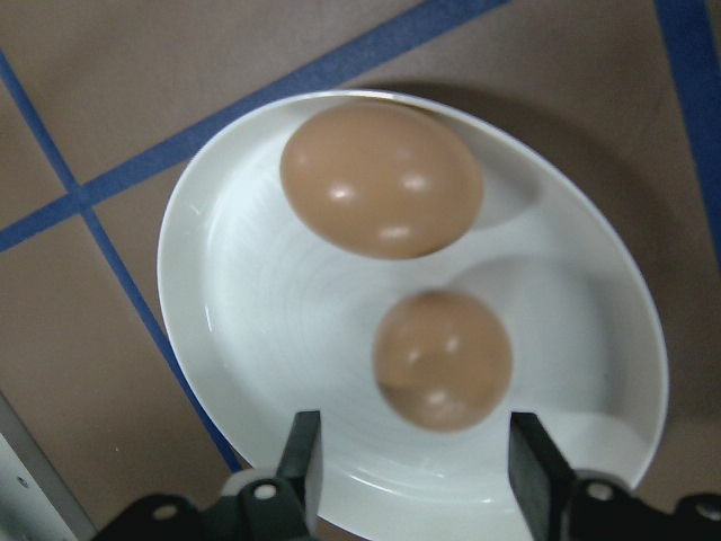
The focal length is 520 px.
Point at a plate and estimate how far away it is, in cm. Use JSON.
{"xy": [247, 304], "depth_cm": 22.4}
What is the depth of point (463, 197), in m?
0.145
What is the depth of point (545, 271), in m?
0.163
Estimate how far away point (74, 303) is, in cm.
28.2
